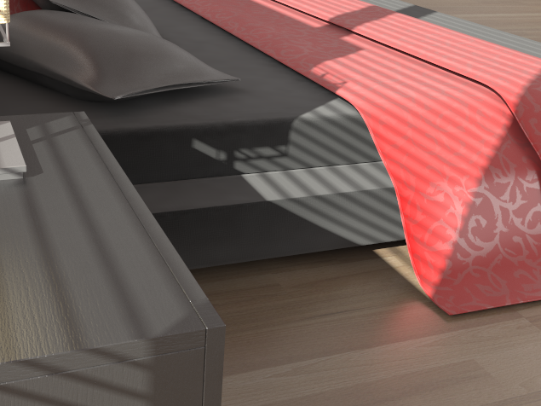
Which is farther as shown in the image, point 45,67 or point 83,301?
point 45,67

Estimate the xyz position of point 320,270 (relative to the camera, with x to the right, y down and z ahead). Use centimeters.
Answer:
(11, 15, 173)

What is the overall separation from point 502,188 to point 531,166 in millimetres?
114

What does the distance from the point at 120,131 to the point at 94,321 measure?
0.92 metres

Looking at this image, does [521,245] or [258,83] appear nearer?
[521,245]

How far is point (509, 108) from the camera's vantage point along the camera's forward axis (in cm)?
195

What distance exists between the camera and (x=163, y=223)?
59.3 inches

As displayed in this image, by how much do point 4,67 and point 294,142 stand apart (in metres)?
0.78

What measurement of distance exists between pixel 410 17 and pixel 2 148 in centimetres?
208

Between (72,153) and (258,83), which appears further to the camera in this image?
(258,83)

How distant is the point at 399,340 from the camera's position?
1.49 m

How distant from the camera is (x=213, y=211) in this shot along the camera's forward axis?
155cm

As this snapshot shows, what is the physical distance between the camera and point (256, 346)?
144cm

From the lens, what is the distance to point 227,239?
1.58m

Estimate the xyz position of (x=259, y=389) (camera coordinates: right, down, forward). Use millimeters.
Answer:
(-20, 320, 1320)

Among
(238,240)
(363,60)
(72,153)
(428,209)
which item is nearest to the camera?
(72,153)

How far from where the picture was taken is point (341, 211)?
5.49 ft

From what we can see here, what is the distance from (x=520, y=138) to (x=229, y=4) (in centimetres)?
145

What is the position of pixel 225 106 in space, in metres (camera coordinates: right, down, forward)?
(-0.11, -0.23, 1.79)

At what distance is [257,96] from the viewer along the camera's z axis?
1.88 metres

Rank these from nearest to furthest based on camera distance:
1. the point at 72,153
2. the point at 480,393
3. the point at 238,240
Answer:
the point at 72,153 < the point at 480,393 < the point at 238,240

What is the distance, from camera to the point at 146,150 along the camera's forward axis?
161cm

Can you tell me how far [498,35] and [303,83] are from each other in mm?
1199
